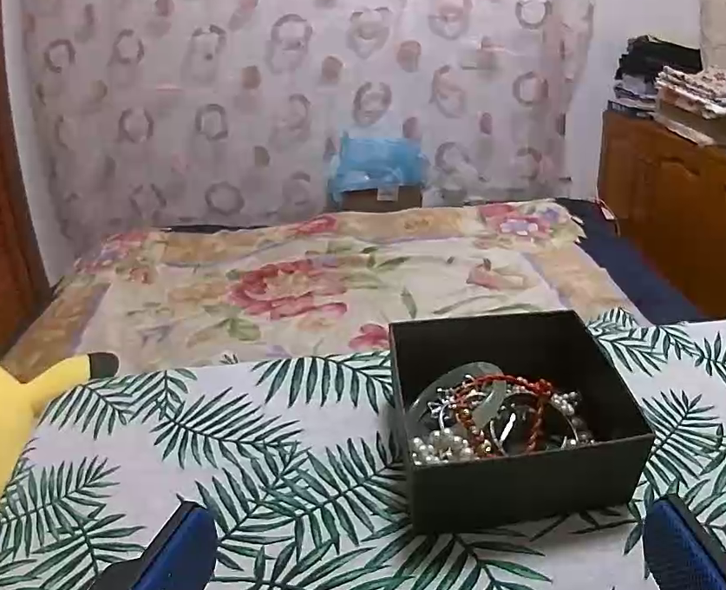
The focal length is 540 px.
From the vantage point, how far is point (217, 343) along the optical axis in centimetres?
98.4

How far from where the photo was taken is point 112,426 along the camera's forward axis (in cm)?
35.9

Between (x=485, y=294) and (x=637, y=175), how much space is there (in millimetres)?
1247

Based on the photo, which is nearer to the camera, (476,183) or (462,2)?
(462,2)

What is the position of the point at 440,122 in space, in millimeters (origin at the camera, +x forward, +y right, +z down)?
(2073, 296, -702)

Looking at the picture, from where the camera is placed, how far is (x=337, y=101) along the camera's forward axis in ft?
6.622

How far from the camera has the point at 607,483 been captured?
0.816 feet

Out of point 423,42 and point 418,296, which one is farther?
point 423,42

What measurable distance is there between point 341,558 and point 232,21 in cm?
203.1

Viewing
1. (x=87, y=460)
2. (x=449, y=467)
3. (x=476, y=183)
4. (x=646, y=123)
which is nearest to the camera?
(x=449, y=467)

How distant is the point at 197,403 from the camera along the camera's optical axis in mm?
376

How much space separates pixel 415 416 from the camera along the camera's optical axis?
1.110 ft

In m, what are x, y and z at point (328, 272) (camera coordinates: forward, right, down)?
(1.236, -0.081, -0.051)

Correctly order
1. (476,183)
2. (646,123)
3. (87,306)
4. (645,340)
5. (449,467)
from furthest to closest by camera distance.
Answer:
(476,183)
(646,123)
(87,306)
(645,340)
(449,467)

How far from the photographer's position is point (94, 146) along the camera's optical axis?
1.952 metres

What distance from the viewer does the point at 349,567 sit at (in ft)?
0.813

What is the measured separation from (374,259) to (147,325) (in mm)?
544

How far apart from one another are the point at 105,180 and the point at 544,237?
173.0cm

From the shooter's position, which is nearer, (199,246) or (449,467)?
(449,467)

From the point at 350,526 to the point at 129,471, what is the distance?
0.157 metres

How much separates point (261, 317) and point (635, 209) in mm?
1613

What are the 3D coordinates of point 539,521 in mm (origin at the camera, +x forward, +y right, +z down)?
(261, 95, 123)

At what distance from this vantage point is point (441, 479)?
23.7 cm
